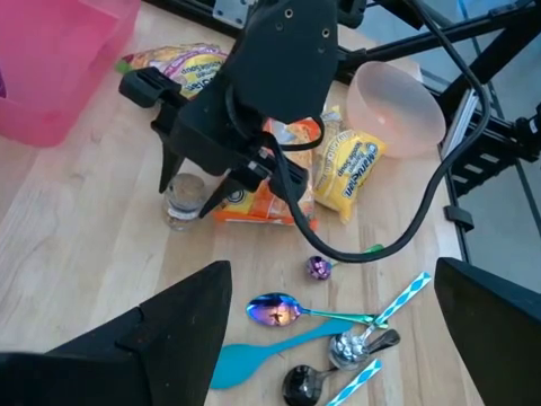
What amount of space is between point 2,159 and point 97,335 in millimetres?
380

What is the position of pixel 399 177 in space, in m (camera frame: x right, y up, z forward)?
(0.206, 0.041, 0.569)

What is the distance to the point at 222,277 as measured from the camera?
98 mm

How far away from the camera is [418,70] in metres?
0.756

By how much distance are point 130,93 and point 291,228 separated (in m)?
0.230

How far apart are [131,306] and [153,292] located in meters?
0.023

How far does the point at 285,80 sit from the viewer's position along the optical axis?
219mm

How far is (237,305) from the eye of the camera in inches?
14.81

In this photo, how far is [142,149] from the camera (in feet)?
1.400

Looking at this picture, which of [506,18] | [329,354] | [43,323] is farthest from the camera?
[506,18]

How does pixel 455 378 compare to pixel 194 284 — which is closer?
pixel 194 284

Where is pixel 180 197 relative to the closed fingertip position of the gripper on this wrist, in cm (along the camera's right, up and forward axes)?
(-10.2, 2.5, 24.5)

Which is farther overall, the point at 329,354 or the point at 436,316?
the point at 436,316

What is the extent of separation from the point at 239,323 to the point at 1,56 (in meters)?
0.388

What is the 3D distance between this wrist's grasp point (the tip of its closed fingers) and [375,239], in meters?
0.400

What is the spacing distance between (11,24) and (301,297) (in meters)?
0.459

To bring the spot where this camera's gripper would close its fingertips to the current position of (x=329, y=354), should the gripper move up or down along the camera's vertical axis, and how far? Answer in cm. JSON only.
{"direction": "down", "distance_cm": 13.5}

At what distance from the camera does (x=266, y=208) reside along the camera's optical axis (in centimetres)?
40.4

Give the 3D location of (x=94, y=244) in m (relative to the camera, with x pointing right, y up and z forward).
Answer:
(-0.166, -0.039, 0.357)

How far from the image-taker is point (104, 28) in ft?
1.620

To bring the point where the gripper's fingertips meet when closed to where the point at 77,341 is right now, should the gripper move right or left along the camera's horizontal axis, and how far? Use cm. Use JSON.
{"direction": "left", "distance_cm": 5.1}

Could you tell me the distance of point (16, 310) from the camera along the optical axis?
309 millimetres

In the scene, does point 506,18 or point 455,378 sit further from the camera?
point 506,18

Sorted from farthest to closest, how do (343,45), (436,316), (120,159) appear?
(343,45) → (436,316) → (120,159)

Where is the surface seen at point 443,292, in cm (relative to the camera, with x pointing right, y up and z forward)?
(4.8, -2.5, 9.8)

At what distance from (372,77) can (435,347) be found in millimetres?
413

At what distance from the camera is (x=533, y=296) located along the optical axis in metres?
0.073
